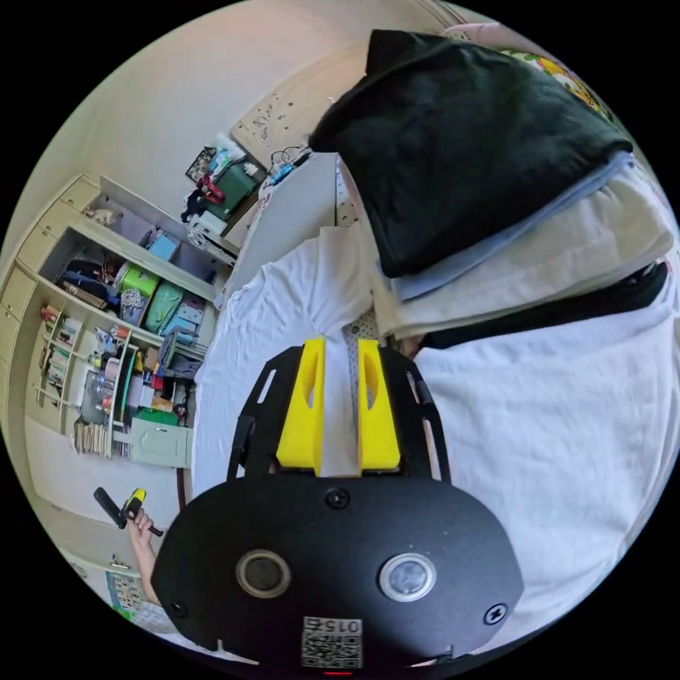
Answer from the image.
I need to know which is nearer the camera, the point at x=222, y=228 or the point at x=210, y=392.
the point at x=210, y=392

Check if the point at x=316, y=239 is closer to camera than the point at x=184, y=309. Reply YES or NO.
YES

Does the gap between the lens and the point at x=239, y=297 exceed 2 meters? Reply YES or NO.
NO

Tell me the distance from the camera to the point at x=275, y=174.
1.57 meters

